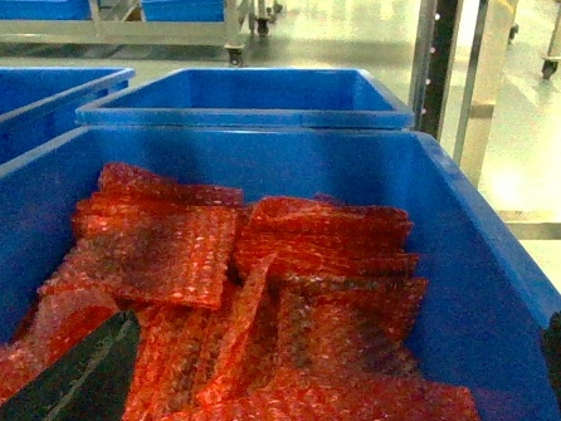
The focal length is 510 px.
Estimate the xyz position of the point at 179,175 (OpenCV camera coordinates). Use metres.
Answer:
(-0.102, -0.035, 0.511)

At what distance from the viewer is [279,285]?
0.389 m

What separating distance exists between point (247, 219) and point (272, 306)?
0.104 meters

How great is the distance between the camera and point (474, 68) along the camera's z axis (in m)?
0.727

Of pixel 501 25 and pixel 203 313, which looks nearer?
pixel 203 313

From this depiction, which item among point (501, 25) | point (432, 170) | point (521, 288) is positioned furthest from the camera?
point (501, 25)

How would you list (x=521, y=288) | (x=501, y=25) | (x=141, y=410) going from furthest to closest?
(x=501, y=25) → (x=141, y=410) → (x=521, y=288)

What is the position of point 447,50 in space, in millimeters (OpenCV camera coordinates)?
(242, -233, 730)

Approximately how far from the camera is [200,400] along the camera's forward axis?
26.0 centimetres

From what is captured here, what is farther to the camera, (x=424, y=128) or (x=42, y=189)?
(x=424, y=128)

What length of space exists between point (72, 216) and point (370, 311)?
0.891ft

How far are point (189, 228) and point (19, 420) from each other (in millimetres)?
355

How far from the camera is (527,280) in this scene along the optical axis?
0.229 metres

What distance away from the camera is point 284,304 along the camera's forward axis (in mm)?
371

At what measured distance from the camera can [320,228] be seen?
0.421 m

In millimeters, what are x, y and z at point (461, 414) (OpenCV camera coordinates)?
(90, 102, 249)

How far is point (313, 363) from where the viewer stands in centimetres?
31.9

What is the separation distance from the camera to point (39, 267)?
40.3 centimetres

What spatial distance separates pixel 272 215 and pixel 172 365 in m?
0.161

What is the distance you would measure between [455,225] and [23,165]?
320mm

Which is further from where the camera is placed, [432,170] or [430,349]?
[432,170]

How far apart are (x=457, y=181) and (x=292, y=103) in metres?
0.624

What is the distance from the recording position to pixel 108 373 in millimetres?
85
